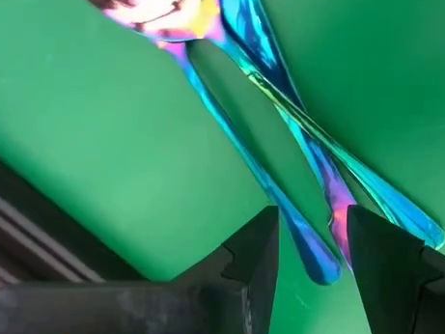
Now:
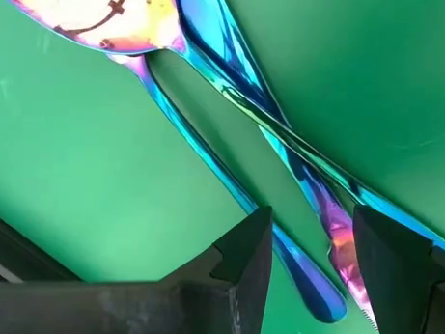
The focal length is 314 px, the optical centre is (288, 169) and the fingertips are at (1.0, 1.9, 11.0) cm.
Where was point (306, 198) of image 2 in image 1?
[314, 175]
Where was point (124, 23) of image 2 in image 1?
[177, 17]
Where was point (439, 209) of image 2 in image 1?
[425, 188]
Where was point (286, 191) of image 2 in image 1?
[296, 165]
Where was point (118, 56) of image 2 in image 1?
[161, 42]
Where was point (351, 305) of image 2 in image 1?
[344, 270]
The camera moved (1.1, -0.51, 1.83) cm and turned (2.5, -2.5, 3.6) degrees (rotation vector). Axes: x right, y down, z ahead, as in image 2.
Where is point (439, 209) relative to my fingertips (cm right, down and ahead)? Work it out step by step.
In image 1: (425, 188)
Lens distortion: small
Without the rotation = (425, 188) rotated by (-2.5, 2.5, -3.6) degrees = (443, 193)
Parallax in y = 193 − 209 = -16 px
Pixels from centre = 193 − 169 = 24 px
Depth = (focal length × move down − pixels from centre × move ahead) ÷ parallax = (314 × (-0.51) − 24 × 1.83) ÷ (-16) = (-160.14 − 43.92) ÷ (-16) = -204.06 ÷ (-16) = 12.8 cm
Right of the camera = (x − centre x) × depth ÷ focal length = (439 − 288) × 12.8 ÷ 314 = 6.2 cm
Down from the camera = (y − centre y) × depth ÷ focal length = (209 − 169) × 12.8 ÷ 314 = 1.6 cm
Offset = (right, down, depth) − fingertips = (6.2, 1.6, 12.8) − (1.0, 1.9, 11.0) = (5.2, -0.3, 1.8) cm
If I closed now, would that point be between the fingertips? no
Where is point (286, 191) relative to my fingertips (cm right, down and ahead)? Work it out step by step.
In image 1: (296, 165)
Lens distortion: small
Without the rotation = (296, 165) rotated by (-2.5, 2.5, -3.6) degrees = (310, 178)
Parallax in x = 310 − 286 = 24 px
Pixels from centre = 310 − 288 = 22 px
Depth = (focal length × move right − pixels from centre × move ahead) ÷ parallax = (314 × 1.1 − 22 × 1.83) ÷ 24 = (345.4 − 40.26) ÷ 24 = 305.14 ÷ 24 = 12.7 cm
Right of the camera = (x − centre x) × depth ÷ focal length = (286 − 288) × 12.7 ÷ 314 = -0.1 cm
Down from the camera = (y − centre y) × depth ÷ focal length = (191 − 169) × 12.7 ÷ 314 = 0.9 cm
Offset = (right, down, depth) − fingertips = (-0.1, 0.9, 12.7) − (1.0, 1.9, 11.0) = (-1.1, -1.0, 1.7) cm
If I closed now, would that point be between the fingertips? no
